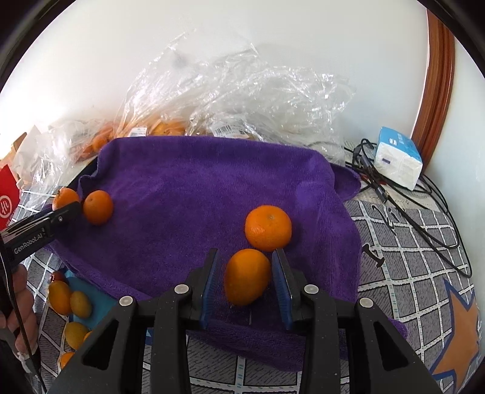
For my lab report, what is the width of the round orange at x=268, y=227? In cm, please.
3.8 cm.
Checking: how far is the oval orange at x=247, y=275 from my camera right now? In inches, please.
4.2 in.
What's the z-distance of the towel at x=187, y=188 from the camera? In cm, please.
21.1 cm.
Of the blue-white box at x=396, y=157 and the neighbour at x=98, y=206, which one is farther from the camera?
The blue-white box.
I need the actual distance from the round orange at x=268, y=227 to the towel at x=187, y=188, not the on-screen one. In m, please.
0.115 m.
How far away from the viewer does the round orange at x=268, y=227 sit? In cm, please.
14.3 cm.
